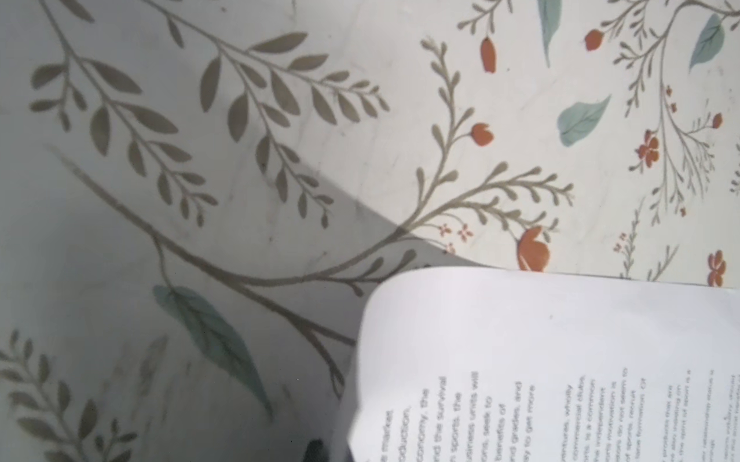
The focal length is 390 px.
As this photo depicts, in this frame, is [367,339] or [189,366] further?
[367,339]

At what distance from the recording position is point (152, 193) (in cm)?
8.2

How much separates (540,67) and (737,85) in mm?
129

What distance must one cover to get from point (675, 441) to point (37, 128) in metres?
0.25

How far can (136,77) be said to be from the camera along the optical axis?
0.263 ft

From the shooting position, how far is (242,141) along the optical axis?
9.2cm

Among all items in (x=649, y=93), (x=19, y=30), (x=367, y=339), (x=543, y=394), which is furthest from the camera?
(x=649, y=93)

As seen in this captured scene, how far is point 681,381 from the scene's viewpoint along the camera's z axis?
0.18m

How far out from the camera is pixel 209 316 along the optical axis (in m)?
0.09

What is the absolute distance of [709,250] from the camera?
19.4 centimetres

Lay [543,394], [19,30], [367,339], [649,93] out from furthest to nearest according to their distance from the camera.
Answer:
[649,93]
[543,394]
[367,339]
[19,30]

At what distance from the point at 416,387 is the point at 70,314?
9.2cm

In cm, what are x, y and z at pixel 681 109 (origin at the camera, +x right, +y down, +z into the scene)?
(12.9, -4.8, 18.2)

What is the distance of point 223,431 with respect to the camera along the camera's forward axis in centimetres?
8.9

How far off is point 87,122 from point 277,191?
43mm

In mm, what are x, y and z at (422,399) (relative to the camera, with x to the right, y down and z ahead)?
(15, 48, 119)

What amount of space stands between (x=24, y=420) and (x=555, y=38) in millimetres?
181

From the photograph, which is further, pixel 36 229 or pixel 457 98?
pixel 457 98

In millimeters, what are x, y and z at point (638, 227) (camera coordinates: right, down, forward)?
(105, -1, 168)

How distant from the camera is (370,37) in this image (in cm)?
10.9

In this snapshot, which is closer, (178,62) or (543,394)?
(178,62)

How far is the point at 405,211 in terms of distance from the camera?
0.12 meters
